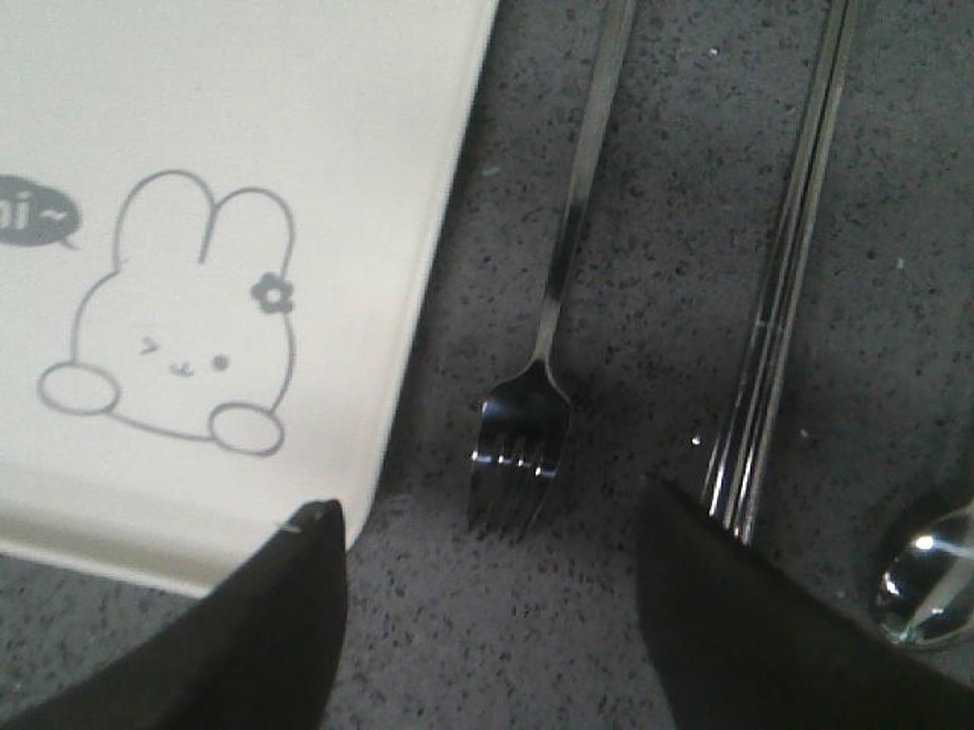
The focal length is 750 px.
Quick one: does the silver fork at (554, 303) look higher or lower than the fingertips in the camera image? The silver fork at (554, 303) is higher in the camera image.
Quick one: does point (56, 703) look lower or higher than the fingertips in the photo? In the photo, point (56, 703) appears lower than the fingertips.
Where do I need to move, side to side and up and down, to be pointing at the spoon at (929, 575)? 12.6 centimetres right and 6.9 centimetres down, roughly.
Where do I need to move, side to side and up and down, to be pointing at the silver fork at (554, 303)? 1.7 centimetres right and 0.7 centimetres up, roughly.
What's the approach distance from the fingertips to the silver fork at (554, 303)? 10.8 centimetres or so.
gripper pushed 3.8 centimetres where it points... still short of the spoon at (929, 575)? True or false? True
